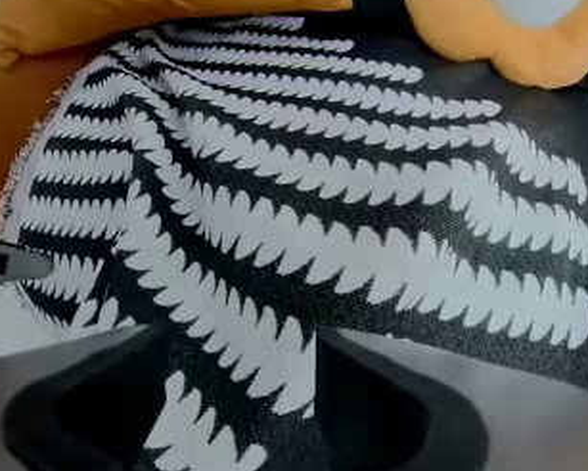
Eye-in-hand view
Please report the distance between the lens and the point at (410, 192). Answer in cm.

20.0 centimeters

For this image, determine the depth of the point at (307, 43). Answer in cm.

37.2 centimeters

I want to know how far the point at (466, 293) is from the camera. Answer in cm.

18.3 centimeters

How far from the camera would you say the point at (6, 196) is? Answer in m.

0.282 meters

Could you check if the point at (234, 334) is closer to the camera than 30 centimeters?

yes

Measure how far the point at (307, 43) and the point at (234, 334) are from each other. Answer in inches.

15.7 inches

